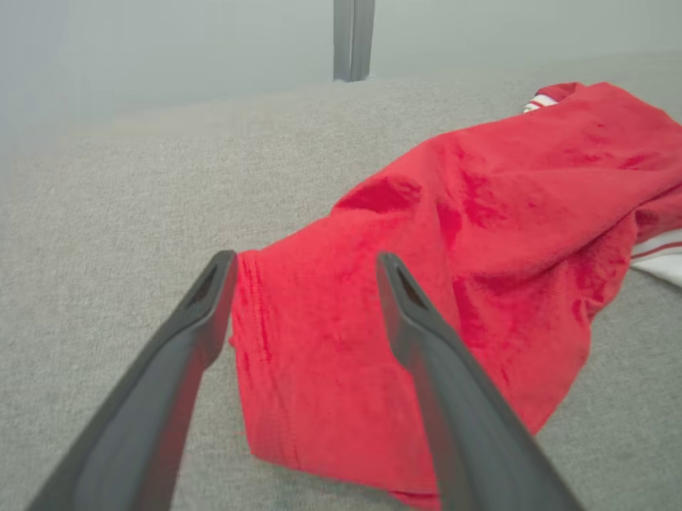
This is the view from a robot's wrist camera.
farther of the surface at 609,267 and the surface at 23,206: the surface at 23,206
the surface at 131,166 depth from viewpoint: 0.30 meters
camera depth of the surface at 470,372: 0.07 meters
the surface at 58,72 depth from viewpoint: 0.55 meters
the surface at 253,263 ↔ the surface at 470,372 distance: 0.15 meters
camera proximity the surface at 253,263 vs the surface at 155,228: the surface at 253,263
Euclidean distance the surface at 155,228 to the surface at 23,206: 0.14 meters
